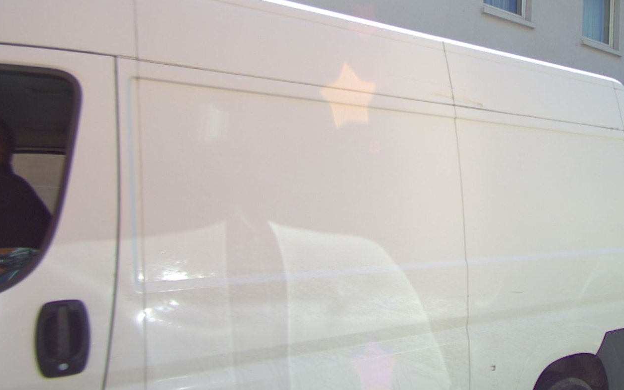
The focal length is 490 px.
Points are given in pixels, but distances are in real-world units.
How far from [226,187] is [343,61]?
0.78m

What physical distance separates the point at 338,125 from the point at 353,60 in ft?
0.96

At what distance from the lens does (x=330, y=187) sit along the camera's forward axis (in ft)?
6.73

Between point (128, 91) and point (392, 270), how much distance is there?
1.19 meters

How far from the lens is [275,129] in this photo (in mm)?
1980

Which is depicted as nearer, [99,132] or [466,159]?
[99,132]

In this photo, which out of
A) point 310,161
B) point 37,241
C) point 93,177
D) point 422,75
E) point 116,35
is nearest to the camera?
point 37,241

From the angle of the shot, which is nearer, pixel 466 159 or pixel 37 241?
pixel 37 241

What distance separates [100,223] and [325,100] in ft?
3.21

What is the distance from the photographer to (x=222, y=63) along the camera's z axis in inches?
75.9

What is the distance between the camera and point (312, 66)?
6.82 feet

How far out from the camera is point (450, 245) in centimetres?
224

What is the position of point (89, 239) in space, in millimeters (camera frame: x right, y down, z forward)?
(-807, 161, 1924)

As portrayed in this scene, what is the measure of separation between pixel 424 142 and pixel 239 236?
99 centimetres

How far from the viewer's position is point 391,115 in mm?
2195

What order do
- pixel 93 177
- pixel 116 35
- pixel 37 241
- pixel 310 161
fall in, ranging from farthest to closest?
pixel 93 177 > pixel 310 161 > pixel 116 35 > pixel 37 241

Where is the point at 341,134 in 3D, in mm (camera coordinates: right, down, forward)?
(133, -251, 2117)

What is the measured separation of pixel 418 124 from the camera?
89.8 inches

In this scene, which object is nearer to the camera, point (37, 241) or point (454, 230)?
point (37, 241)

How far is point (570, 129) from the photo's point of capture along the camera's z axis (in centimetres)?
273

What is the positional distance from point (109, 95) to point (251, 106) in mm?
471

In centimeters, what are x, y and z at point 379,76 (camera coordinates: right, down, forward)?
(31, -51, 222)

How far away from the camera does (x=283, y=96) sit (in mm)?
2011
